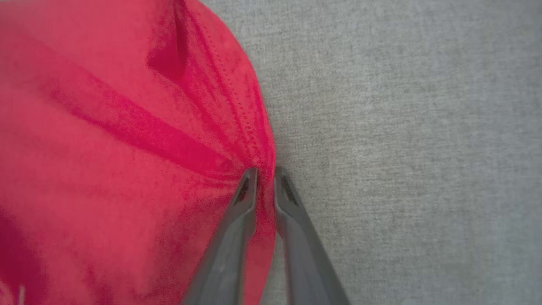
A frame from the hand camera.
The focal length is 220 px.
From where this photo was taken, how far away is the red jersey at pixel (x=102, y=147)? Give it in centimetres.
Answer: around 10.9 cm
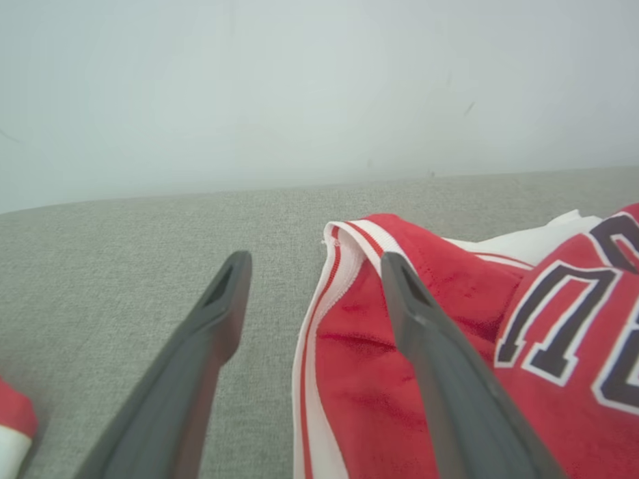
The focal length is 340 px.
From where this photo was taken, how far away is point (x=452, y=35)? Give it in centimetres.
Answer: around 37.4 cm
